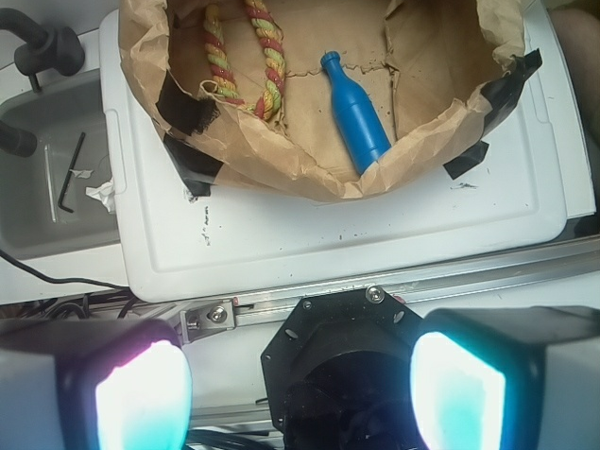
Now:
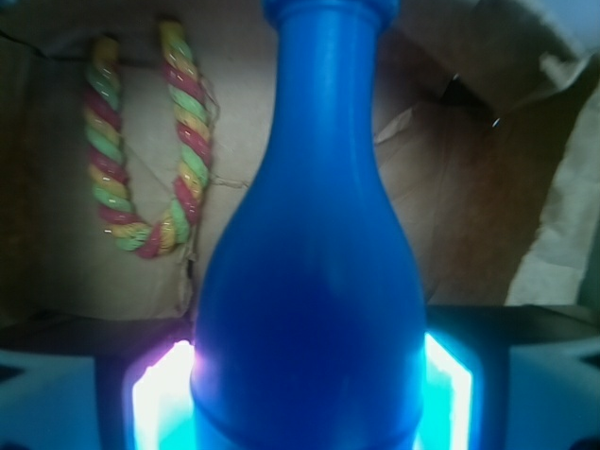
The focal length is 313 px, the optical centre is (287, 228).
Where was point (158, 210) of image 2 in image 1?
[258, 94]
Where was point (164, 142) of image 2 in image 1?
[255, 54]
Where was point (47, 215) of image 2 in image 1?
[189, 116]
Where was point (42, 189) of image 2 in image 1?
[184, 101]
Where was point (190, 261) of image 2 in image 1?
[283, 123]
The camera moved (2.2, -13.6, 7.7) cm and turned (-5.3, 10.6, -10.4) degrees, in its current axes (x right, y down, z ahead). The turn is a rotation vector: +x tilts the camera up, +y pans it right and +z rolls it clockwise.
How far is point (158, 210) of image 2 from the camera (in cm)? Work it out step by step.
Same point in image 1: (258, 94)
Lens distortion: small
With the camera's turn undone = (258, 94) rotated by (5.3, -10.6, 10.4) degrees = (225, 45)
Shift in y = 45 - 210 = -165 px
Pixels from centre = 45 - 228 = -183 px
Depth = (focal length · move down - pixels from centre · move ahead) / shift = (313 · (-13.6) - (-183) · 7.7) / (-165) = (-4256.8 - (-1409.1)) / (-165) = -2847.7 / (-165) = 17.3 cm
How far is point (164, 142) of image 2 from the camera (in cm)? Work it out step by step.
Same point in image 1: (255, 54)
Lens distortion: small
With the camera's turn undone = (255, 54) rotated by (5.3, -10.6, 10.4) degrees = (229, 0)
Shift in y = 0 - 142 = -142 px
Pixels from centre = 0 - 228 = -228 px
Depth = (focal length · move down - pixels from centre · move ahead) / shift = (313 · (-13.6) - (-228) · 7.7) / (-142) = (-4256.8 - (-1755.6)) / (-142) = -2501.2 / (-142) = 17.6 cm
